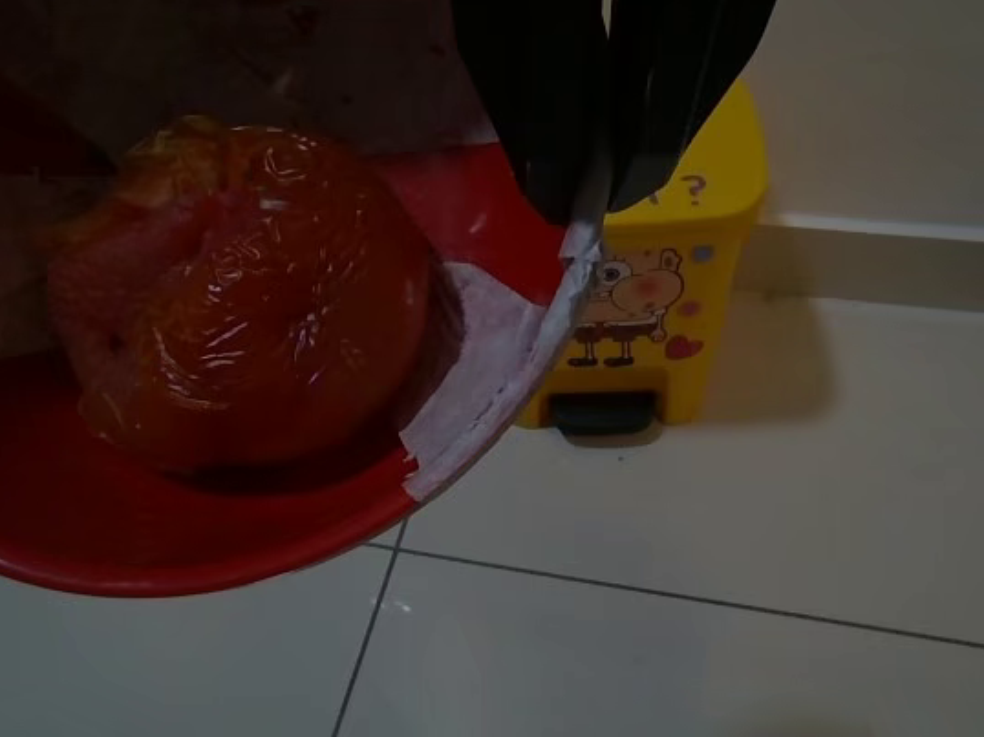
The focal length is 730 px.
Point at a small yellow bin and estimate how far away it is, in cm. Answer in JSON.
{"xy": [648, 333], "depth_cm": 52.3}
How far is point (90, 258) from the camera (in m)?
0.130
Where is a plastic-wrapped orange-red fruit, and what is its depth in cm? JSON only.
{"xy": [236, 297], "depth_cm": 12.2}
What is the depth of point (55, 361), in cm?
14.5
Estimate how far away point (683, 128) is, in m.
0.077
